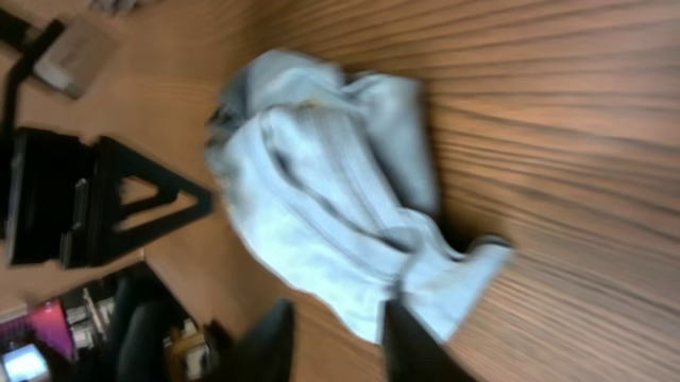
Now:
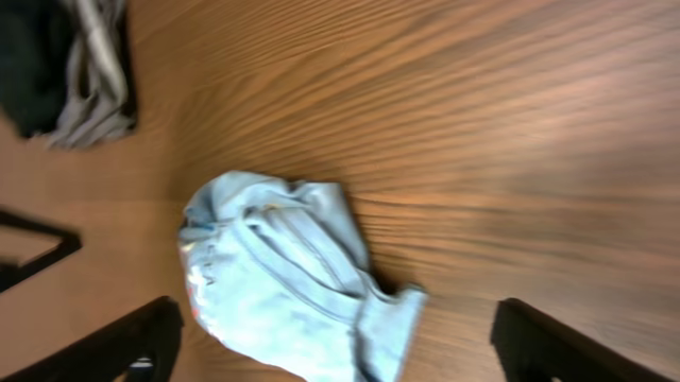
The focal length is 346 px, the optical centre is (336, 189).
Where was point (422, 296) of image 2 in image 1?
[506, 254]
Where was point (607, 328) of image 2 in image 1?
out of view
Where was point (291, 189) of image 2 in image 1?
[346, 81]
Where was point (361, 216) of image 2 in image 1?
[440, 132]
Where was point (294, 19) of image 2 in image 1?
out of view
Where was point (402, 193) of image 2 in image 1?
[513, 104]
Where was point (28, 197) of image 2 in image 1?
[88, 66]
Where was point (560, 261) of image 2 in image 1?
out of view
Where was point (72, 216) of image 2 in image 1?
[124, 91]
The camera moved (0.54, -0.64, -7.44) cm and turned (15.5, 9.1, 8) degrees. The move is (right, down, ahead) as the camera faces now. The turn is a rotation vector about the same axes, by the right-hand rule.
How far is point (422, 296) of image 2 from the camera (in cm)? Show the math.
In image 1: (506, 254)
Lens distortion: small
Corrected for the turn = (506, 254) rotated by (-15.5, -9.1, -8) degrees = (467, 328)
Shift in x = 467 − 422 = 45 px
Pixels from centre = 467 − 336 = 131 px
Depth = (focal length × move right − pixels from centre × move ahead) / shift = (346 × 0.54 − 131 × (-7.44)) / 45 = (186.84 − (-974.64)) / 45 = 1161.48 / 45 = 25.8 cm
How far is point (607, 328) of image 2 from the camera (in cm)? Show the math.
In image 1: out of view, so can't triangulate
Depth ≈ 18.9 cm
